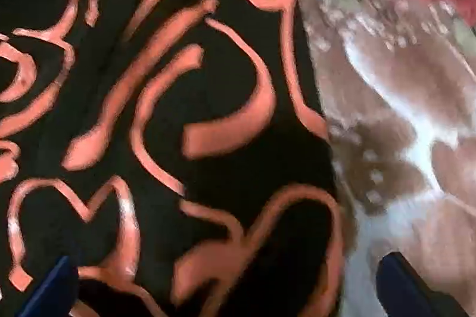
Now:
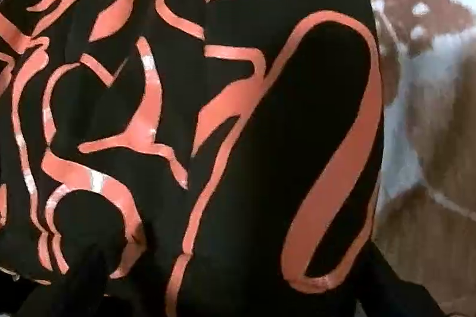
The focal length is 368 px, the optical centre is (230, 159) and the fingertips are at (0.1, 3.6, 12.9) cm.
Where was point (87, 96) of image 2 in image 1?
[61, 221]
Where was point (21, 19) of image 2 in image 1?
out of view
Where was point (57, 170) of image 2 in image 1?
[25, 283]
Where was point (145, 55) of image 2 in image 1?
[122, 198]
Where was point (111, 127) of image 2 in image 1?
[86, 257]
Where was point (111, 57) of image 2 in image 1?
[85, 188]
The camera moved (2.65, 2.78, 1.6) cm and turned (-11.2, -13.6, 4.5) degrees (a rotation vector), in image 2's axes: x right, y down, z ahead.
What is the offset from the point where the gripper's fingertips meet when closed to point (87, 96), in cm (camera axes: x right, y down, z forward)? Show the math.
Same point in image 1: (61, 221)
Lens distortion: noticeable, but triangulation still works here
Without the rotation = (61, 221) rotated by (11.2, 13.6, -4.5) degrees = (162, 155)
Parallax in x = 162 - 87 = 75 px
Pixels from centre = 162 - 230 = -68 px
Depth = (focal length * move right - pixels from centre * move ahead) / parallax = (368 * 2.65 - (-68) * 1.6) / 75 = (975.2 - (-108.8)) / 75 = 1084 / 75 = 14.5 cm
Right of the camera: about -6.0 cm
Down from the camera: about -2.6 cm
Offset = (right, down, depth) - fingertips = (-6.0, -2.6, 14.5) - (0.1, 3.6, 12.9) = (-6.1, -6.2, 1.6) cm
Would the fingertips close on that exact spot? no
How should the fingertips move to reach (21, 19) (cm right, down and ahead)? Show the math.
Same point in image 1: out of view, so can't triangulate
Depth: about 19.4 cm
Right of the camera: about -13.3 cm
Down from the camera: about -8.8 cm
Offset = (right, down, depth) - fingertips = (-13.3, -8.8, 19.4) - (0.1, 3.6, 12.9) = (-13.4, -12.4, 6.5) cm
Would the fingertips close on that exact spot? no
